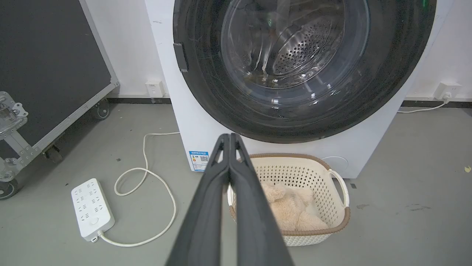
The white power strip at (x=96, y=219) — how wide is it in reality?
10.4cm

